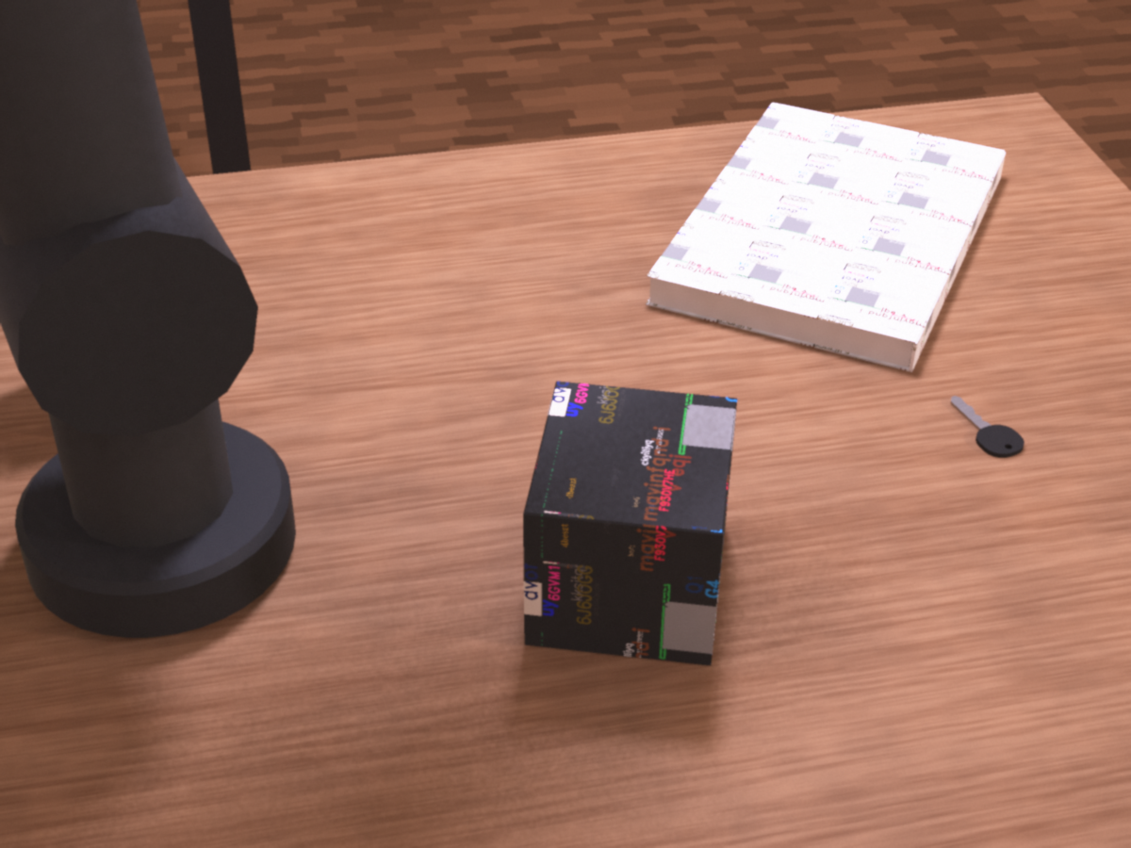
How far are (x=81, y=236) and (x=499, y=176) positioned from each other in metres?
0.475

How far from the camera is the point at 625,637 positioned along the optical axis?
2.407 ft

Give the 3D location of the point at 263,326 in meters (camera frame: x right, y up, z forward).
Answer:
(-0.174, 0.056, 0.941)

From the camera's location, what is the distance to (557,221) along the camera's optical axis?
1.032 m

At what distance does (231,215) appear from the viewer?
3.395 ft

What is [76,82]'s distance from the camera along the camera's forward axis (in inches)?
23.70

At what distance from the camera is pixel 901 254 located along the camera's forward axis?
3.175ft

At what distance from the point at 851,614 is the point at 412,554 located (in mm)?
212

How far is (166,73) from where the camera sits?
3025mm

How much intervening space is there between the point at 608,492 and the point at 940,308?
1.099ft

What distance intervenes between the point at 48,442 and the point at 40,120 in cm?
29.0

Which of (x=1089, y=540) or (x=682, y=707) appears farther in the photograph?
(x=1089, y=540)

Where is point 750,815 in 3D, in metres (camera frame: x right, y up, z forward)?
(0.076, -0.161, 0.674)

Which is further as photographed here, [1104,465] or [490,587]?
[1104,465]

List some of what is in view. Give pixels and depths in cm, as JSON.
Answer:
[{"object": "key", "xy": [990, 433], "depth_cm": 86.5}, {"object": "box", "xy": [628, 522], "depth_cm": 69.1}]

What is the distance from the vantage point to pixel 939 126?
1133 millimetres

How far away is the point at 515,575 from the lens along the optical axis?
783 millimetres

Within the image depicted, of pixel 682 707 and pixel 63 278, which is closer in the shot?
pixel 63 278
